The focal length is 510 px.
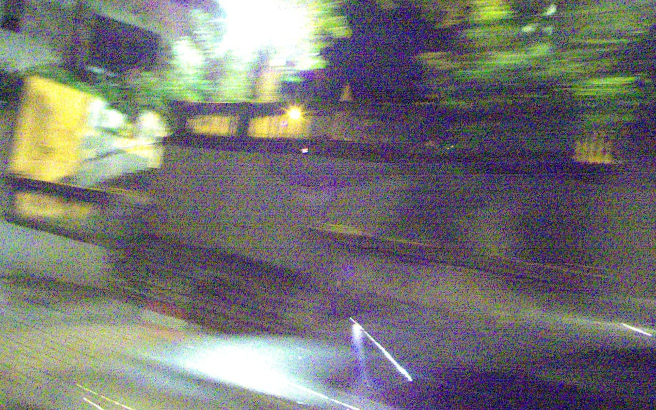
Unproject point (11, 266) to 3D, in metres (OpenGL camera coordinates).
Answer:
(-6.31, -1.17, -9.94)

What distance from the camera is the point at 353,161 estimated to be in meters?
9.87

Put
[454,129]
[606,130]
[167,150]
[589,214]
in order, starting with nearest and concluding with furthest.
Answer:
[606,130] < [454,129] < [589,214] < [167,150]

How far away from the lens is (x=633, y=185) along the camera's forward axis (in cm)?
500

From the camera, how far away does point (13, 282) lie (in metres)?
8.93

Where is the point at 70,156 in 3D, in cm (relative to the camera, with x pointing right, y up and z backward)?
(-585, 106, -1154)

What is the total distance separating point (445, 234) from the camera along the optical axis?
906cm

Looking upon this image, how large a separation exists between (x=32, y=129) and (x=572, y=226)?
10.6m

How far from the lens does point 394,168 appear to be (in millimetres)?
9603

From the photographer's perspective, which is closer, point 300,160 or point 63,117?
point 300,160

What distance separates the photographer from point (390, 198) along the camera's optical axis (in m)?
9.68

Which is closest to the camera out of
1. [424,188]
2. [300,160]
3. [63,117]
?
[424,188]

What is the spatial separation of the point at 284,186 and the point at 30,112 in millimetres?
5516

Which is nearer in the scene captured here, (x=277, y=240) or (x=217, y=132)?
(x=277, y=240)

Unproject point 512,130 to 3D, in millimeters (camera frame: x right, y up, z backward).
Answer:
(2000, 767, -5650)

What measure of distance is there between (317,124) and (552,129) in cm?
610

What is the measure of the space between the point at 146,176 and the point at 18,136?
4.71 metres

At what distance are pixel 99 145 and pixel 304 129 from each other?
22.5 feet

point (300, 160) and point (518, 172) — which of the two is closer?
point (518, 172)

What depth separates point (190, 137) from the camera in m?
12.6

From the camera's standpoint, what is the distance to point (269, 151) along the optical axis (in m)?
10.9

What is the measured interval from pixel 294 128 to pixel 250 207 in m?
1.96

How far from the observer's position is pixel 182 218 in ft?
40.4
